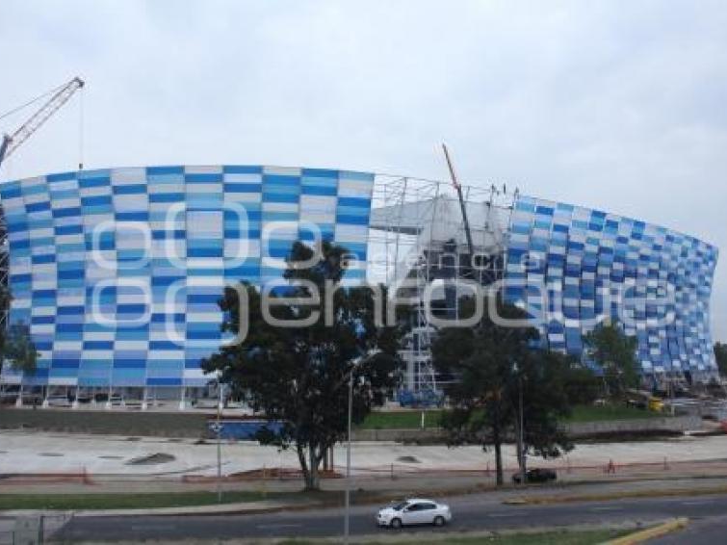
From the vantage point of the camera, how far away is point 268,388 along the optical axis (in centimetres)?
4313

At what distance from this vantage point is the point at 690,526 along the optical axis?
31069mm

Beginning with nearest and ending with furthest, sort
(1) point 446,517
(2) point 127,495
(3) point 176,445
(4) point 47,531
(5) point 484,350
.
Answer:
(4) point 47,531
(1) point 446,517
(2) point 127,495
(5) point 484,350
(3) point 176,445

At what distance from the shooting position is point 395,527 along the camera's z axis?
107ft

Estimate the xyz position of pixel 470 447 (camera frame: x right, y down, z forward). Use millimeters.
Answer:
(9400, 15380, 71929)

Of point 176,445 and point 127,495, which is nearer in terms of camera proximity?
point 127,495

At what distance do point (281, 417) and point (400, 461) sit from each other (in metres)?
19.8

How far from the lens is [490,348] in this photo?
48.7m

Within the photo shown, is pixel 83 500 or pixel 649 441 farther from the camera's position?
pixel 649 441

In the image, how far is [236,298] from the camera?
44441 millimetres

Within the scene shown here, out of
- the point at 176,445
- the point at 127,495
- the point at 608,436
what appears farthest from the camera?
the point at 608,436

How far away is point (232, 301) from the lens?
44.6 m

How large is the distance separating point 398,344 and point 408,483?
9.04 m

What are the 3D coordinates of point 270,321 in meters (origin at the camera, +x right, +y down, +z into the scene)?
(-4.97, 2.59, 43.53)

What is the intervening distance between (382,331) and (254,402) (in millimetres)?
7932

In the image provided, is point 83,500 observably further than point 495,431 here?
No

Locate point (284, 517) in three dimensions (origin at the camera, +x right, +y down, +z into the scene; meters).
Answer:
(-3.40, 10.56, 35.22)

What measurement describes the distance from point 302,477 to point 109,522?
1998cm

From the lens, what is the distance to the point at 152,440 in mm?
70134

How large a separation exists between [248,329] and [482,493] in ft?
51.1

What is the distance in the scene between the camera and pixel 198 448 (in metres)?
64.9

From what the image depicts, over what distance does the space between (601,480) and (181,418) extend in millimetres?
39392

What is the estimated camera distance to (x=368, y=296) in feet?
147
